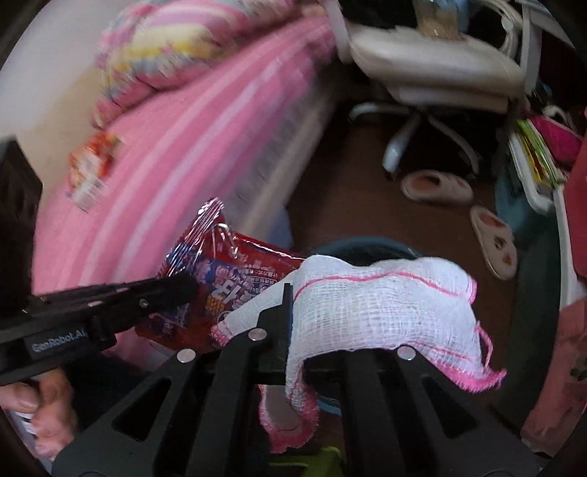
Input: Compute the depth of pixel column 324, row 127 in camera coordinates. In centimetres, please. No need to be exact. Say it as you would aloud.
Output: sixty-nine centimetres
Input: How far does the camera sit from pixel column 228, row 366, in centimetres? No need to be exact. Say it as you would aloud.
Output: six centimetres
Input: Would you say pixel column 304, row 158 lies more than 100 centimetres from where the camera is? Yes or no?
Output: no
